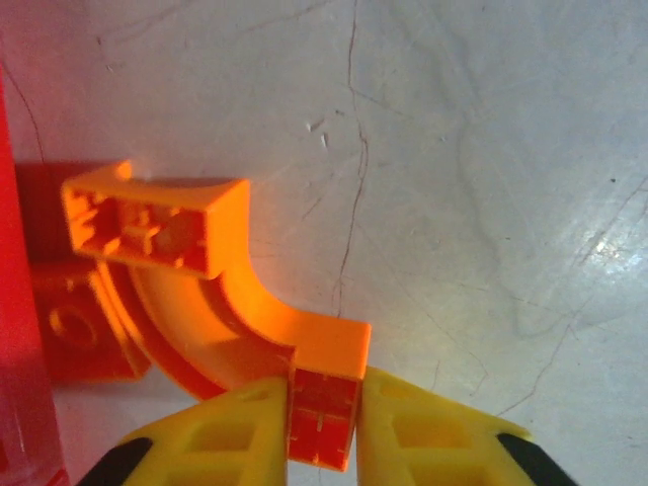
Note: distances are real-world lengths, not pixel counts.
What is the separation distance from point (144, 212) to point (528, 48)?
7.6cm

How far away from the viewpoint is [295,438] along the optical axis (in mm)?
91

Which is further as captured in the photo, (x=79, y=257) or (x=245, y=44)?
(x=79, y=257)

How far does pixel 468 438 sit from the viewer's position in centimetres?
6.3

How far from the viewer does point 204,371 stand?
10.0 centimetres

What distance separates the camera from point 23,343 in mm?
87

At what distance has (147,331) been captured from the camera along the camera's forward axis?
0.330ft

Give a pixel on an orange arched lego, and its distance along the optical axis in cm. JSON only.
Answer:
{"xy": [217, 294], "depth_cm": 9.2}

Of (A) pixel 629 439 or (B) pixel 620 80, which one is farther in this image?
(A) pixel 629 439

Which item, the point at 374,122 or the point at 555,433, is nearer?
the point at 374,122

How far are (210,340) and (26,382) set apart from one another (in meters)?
0.041

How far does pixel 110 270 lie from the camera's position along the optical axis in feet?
0.309

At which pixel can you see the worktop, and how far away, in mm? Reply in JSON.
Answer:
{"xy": [486, 152], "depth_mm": 76}

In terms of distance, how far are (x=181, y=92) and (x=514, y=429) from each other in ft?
0.291

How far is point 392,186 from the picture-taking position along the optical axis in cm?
8.2

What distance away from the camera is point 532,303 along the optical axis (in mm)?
87

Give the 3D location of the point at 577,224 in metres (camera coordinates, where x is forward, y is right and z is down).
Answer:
(0.078, 0.051, -0.004)

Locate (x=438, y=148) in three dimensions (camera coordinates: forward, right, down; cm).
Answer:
(7.7, 2.3, -1.9)
